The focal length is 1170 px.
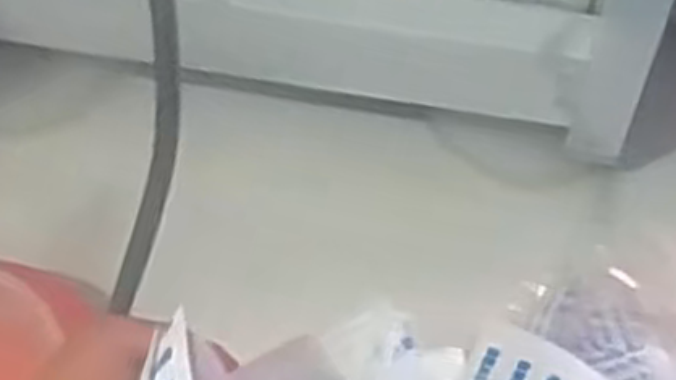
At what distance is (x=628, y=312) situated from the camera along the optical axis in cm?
50.5

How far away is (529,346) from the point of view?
28.3 cm

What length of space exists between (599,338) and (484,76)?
0.413 ft

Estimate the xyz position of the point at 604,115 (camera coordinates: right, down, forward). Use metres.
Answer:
(0.120, -0.034, 0.523)

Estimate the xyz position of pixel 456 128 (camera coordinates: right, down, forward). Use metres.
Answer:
(0.059, -0.031, 0.581)

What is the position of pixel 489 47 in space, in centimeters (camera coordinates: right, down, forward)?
(6.7, -6.3, 51.3)

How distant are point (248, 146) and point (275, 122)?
0.018 m

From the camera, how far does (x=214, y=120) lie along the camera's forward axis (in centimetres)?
58.2

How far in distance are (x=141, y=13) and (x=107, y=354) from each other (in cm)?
30.8

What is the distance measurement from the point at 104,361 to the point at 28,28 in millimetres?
321

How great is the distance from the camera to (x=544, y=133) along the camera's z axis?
570mm

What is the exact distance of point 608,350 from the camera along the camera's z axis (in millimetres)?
502

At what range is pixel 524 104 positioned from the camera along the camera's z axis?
52.6cm

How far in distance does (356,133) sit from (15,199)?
6.55 inches

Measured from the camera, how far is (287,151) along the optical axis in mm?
584

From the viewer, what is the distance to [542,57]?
0.508 meters

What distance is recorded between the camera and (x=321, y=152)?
0.585 m
